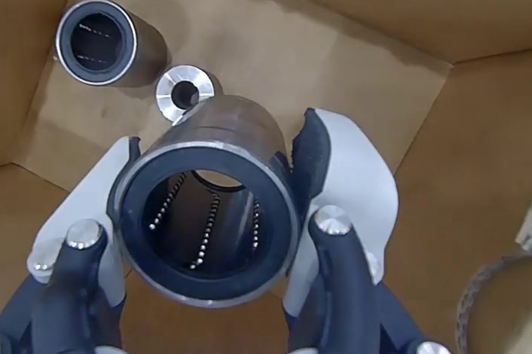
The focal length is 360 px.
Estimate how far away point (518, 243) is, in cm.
12.5
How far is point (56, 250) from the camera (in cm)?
8.8
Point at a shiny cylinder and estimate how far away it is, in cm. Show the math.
Location: (105, 46)
Endpoints: (88, 83), (131, 13)
Size in pixels = √((131 − 88)² + (83 − 13)²) = 82 px
Actual size ≈ 4.9 cm
Depth = focal length × actual size ÷ size in pixels = 360 × 4.9 ÷ 82 = 21.5 cm
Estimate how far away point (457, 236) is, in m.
0.166
